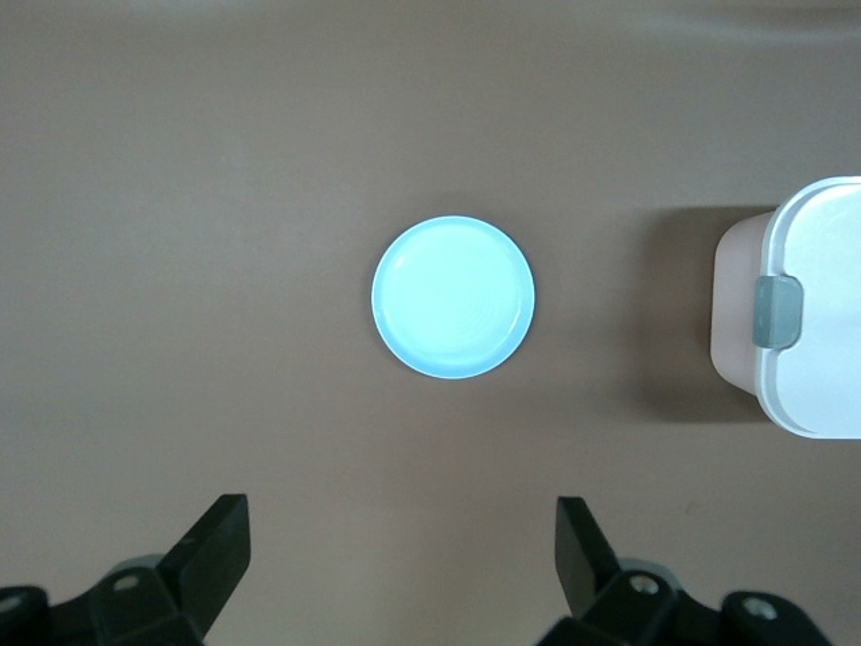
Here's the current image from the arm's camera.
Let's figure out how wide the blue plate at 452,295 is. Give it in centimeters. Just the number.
18.5
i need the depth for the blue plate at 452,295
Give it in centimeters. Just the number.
60.7
